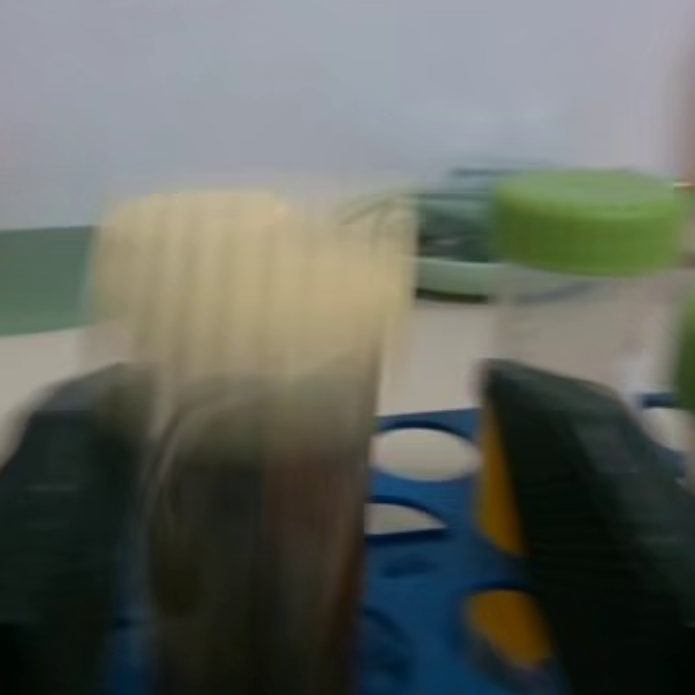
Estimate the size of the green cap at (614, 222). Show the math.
Physical size: about 3.1 cm
Endpoints: (494, 217), (681, 226)
Apparent size = sqrt((681 - 494)^2 + (226 - 217)^2) = 187 px
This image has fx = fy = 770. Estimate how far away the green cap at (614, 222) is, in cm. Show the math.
Distance from the camera = focal length * physical size / apparent size = 770 * 3.1 / 187 = 12.8 cm
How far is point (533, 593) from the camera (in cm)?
8.3
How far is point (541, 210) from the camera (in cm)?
13.0
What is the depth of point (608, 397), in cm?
8.3
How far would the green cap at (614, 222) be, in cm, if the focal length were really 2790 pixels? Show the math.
Distance from the camera = focal length * physical size / apparent size = 2790 * 3.1 / 187 = 46.3 cm
